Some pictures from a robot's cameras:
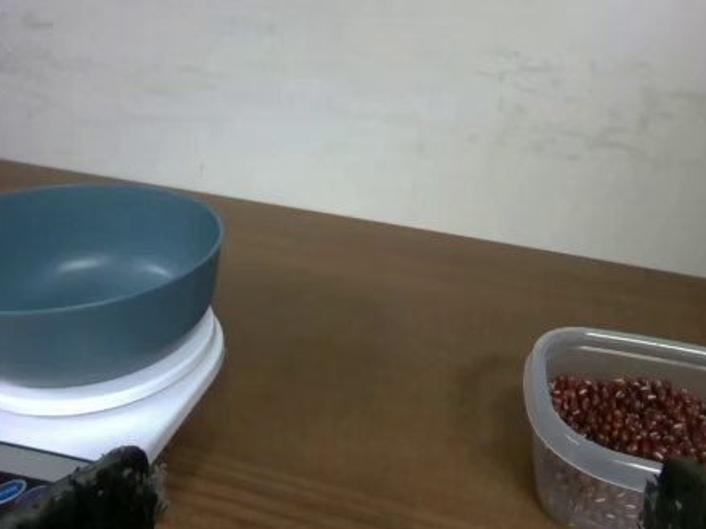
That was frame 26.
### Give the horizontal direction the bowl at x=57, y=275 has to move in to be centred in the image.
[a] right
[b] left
a

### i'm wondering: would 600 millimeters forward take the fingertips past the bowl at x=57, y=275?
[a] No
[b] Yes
b

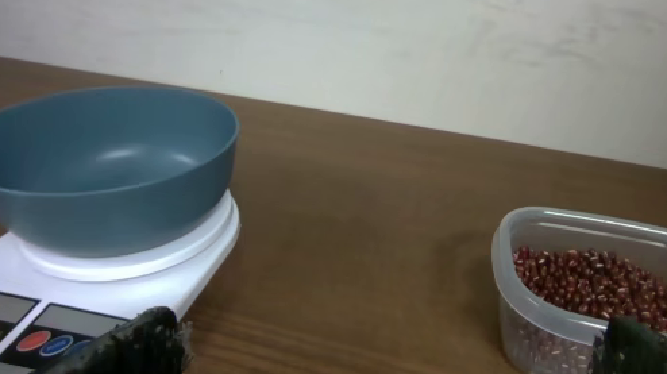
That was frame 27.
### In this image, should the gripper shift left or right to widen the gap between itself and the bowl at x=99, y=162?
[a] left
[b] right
b

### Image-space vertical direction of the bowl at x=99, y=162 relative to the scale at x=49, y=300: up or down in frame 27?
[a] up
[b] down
a

